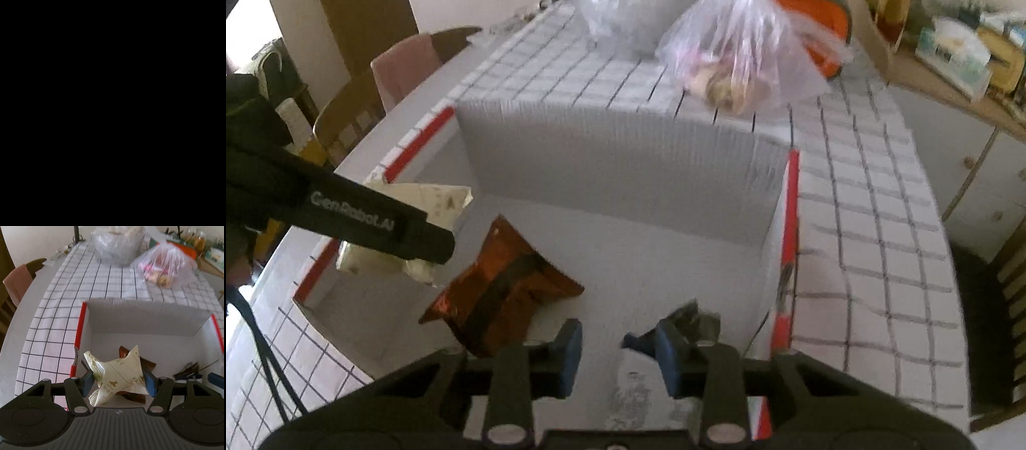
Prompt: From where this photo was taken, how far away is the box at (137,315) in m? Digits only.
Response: 0.247

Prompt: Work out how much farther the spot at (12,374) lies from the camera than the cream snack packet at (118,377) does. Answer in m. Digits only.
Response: 0.126

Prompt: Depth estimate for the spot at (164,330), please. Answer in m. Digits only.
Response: 0.284

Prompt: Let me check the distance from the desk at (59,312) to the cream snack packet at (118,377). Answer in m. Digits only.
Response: 0.285

